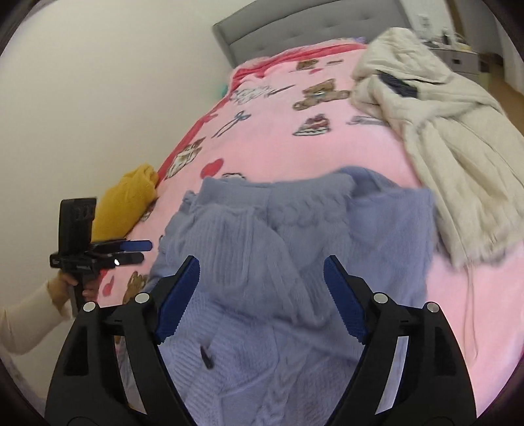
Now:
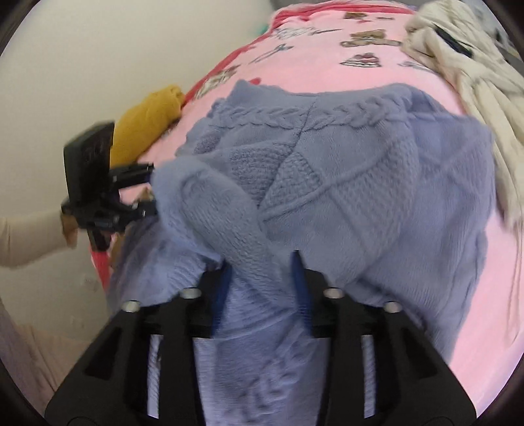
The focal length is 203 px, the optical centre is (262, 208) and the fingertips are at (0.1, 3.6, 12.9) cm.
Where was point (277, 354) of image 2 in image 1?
[265, 401]
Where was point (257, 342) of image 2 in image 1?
[250, 395]
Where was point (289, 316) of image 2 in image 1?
[267, 375]
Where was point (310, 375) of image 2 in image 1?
[289, 412]
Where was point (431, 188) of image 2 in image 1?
[366, 269]
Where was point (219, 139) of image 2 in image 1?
[195, 236]
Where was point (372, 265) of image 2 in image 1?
[321, 338]
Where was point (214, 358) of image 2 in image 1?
[219, 409]
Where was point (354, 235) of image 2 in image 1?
[304, 319]
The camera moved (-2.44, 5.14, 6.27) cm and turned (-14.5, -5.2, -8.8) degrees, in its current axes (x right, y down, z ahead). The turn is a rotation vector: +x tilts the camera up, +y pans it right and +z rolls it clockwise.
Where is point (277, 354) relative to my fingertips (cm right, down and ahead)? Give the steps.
Match in image 1: (265, 401)
Lens distortion: too large to triangulate
Depth by eye ≈ 14.2 cm
Right of the camera ≈ 1.4 cm
Down from the camera ≈ 12.7 cm
Offset = (right, down, depth) − fingertips = (1.4, 12.7, 14.2) − (0.1, 3.6, 12.9) = (1.3, 9.1, 1.3) cm
Between the fingers? no
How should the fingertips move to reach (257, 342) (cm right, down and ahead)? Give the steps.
Match in image 1: (250, 395)
Lens distortion: too large to triangulate
Depth by eye ≈ 15.6 cm
Right of the camera ≈ -0.4 cm
Down from the camera ≈ 12.3 cm
Offset = (right, down, depth) − fingertips = (-0.4, 12.3, 15.6) − (0.1, 3.6, 12.9) = (-0.5, 8.7, 2.7) cm
Between the fingers? no
